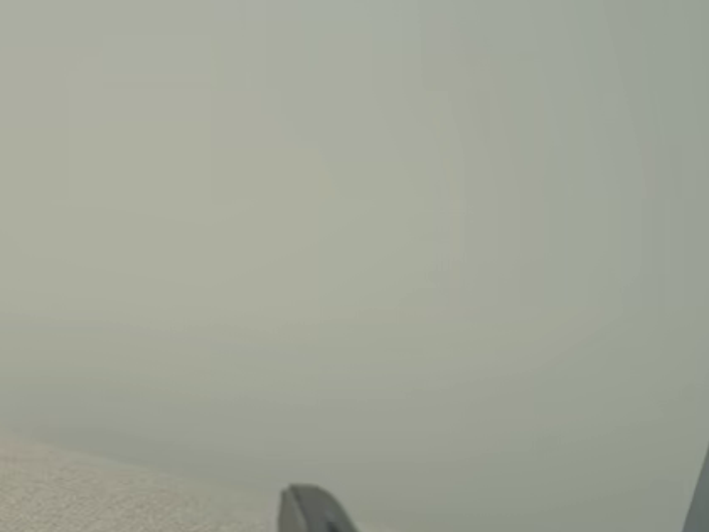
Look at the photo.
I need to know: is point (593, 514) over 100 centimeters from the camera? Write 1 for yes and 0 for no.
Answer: 0
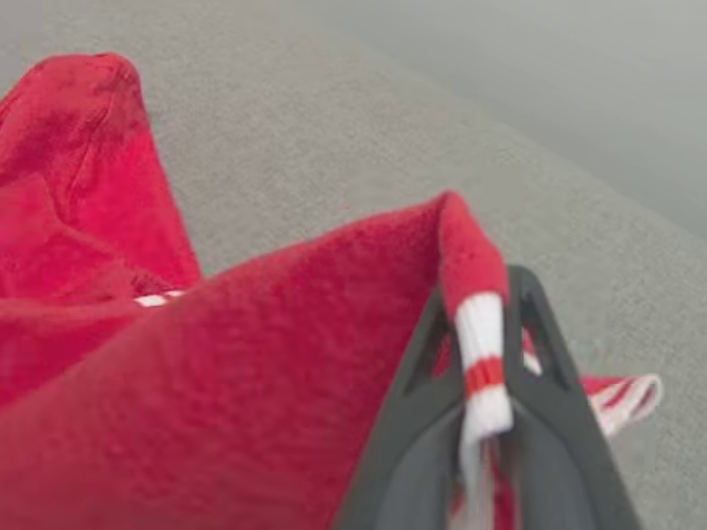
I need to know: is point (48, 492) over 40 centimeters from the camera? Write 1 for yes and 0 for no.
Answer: 0
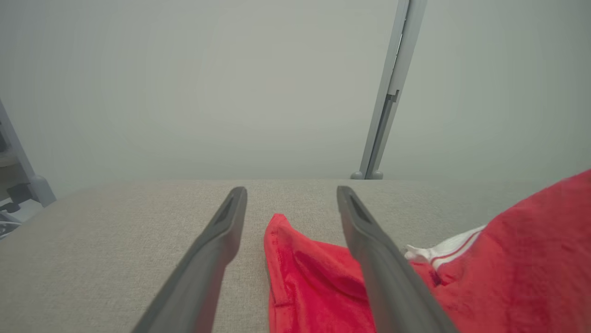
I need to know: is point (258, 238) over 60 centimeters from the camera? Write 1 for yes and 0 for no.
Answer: 0
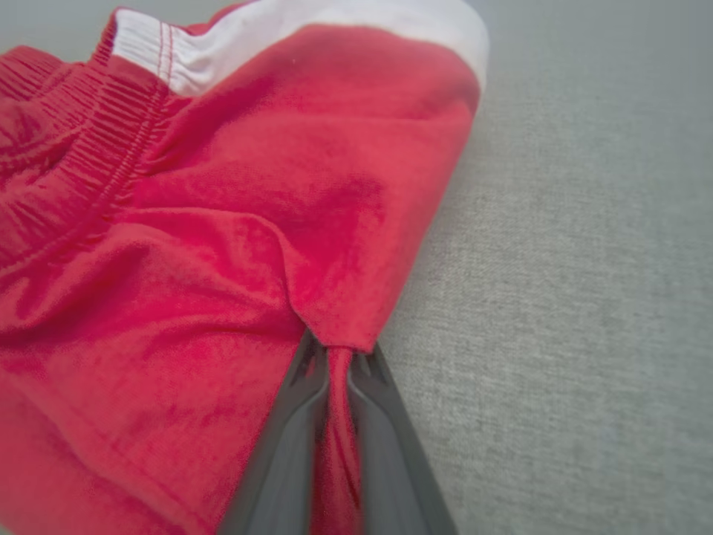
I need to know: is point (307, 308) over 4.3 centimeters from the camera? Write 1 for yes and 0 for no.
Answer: 1
